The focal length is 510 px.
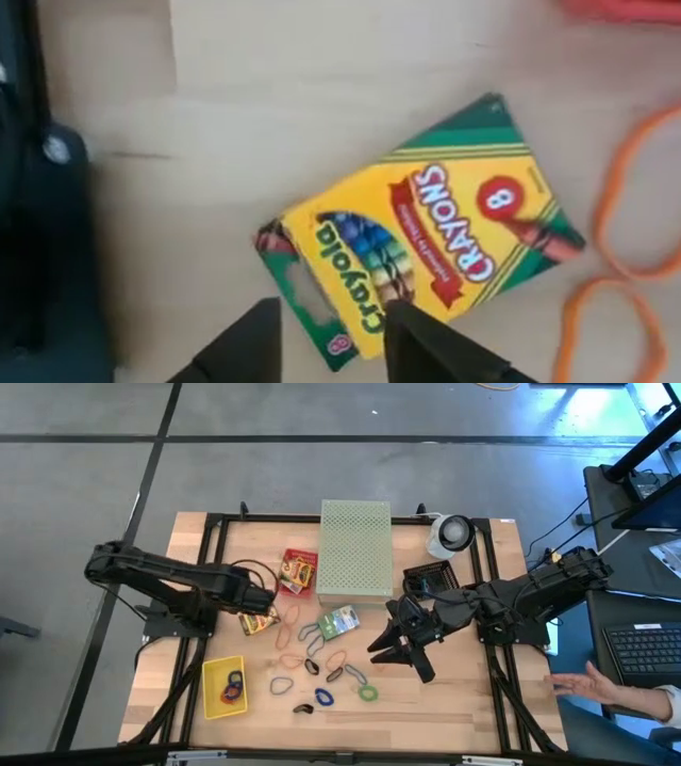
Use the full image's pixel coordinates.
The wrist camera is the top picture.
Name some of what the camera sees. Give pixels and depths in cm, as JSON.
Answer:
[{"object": "crayon box", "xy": [420, 251], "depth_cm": 20.9}]

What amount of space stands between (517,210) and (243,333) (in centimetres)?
15.1

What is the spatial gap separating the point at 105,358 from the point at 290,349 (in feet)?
0.263

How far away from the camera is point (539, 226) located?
0.208 metres

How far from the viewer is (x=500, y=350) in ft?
0.732

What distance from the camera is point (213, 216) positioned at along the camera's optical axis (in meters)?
0.218

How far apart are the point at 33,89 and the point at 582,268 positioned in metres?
0.240

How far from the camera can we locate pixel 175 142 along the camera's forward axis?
0.216 metres

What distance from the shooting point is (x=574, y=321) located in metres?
0.221

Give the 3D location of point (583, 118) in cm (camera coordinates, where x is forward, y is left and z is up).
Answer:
(21.5, -9.5, 2.8)

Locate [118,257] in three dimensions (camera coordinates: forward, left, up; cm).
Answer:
(22.0, 10.1, -3.0)

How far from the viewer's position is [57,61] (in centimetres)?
21.3

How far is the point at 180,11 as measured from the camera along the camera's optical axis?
0.212 metres

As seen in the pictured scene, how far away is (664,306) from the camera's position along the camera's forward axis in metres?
0.221

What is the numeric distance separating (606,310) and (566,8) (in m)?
0.122
